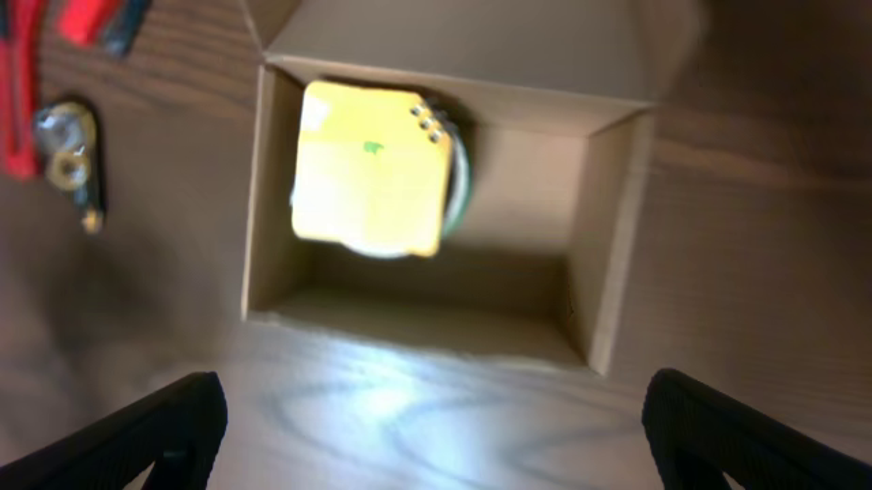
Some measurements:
Seen from the wrist camera, the box at column 547, row 70 is offset from the fingertips by 5.6 centimetres to the right.
The gripper's vertical error to the box at column 547, row 70, expressed in its own frame, is 5.9 centimetres up.
Projected onto the approach axis, the distance from the fingertips to the box at column 547, row 70 comes to 16.2 centimetres.
